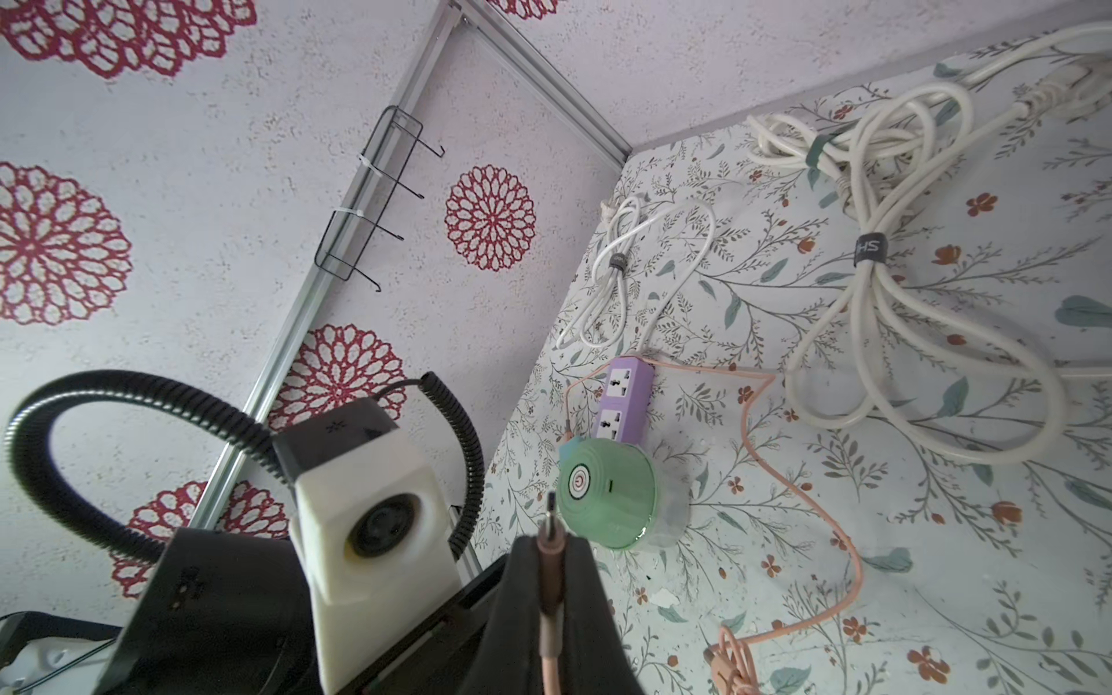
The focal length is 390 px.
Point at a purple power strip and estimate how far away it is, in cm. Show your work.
Pixel: (625, 394)
Edge pixels: (602, 394), (648, 405)
Span in the image = √((648 − 602)² + (405 − 394)²) = 47 px
True span ≈ 5.6 cm
Distance = focal length × true span / span in the image = 390 × 5.6 / 47 = 46.5 cm
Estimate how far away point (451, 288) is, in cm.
69.1
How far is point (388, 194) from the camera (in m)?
0.597
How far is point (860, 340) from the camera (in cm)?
28.7
